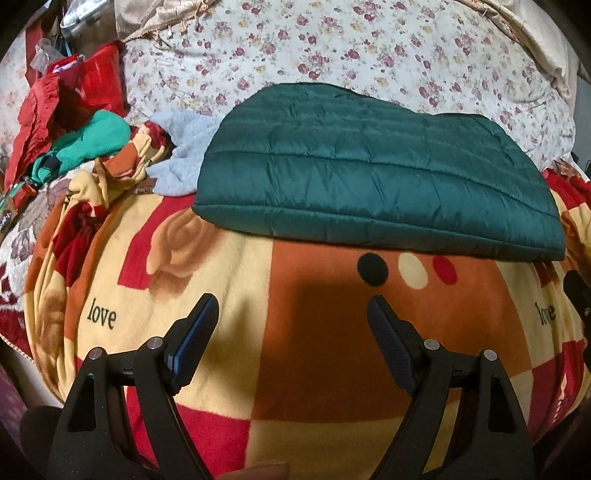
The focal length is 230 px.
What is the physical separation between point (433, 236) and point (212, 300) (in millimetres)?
165

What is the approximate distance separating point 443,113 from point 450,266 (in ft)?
0.937

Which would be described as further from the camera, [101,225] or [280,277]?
[101,225]

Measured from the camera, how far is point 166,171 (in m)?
0.323

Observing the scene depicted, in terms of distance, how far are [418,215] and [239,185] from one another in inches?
5.31

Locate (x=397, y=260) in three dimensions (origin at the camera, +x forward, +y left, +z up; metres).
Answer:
(0.186, -0.092, -0.016)

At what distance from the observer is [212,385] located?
12.5cm

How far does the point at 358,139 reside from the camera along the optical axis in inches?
6.55

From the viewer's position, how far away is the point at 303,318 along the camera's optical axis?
0.157 m

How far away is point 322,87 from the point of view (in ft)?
0.882

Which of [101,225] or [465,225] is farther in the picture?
[101,225]

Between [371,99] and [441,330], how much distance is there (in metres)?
0.285

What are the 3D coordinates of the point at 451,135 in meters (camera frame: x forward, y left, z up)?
(0.184, -0.173, 0.117)

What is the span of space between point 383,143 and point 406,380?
167mm

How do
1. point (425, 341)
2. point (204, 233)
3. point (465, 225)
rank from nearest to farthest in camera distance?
1. point (425, 341)
2. point (465, 225)
3. point (204, 233)

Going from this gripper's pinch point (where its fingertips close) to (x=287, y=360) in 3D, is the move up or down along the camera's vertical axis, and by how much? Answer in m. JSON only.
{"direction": "down", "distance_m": 0.044}

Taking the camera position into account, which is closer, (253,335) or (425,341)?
(425,341)

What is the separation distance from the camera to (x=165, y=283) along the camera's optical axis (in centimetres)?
17.6

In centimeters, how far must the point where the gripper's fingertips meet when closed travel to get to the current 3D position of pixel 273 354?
4.4

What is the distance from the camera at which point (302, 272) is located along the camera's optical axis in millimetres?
182

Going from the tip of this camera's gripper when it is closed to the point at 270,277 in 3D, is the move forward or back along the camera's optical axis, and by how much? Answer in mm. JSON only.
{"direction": "forward", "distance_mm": 49}

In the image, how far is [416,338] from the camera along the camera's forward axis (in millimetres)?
75

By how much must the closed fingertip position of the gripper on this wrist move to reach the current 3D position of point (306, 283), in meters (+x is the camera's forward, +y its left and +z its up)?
(0.045, -0.011, 0.003)

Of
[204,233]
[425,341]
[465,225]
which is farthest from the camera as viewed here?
[204,233]

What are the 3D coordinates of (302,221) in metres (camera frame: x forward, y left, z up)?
(0.170, -0.007, 0.016)

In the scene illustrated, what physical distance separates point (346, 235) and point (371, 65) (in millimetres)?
407

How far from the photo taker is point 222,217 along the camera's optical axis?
178mm
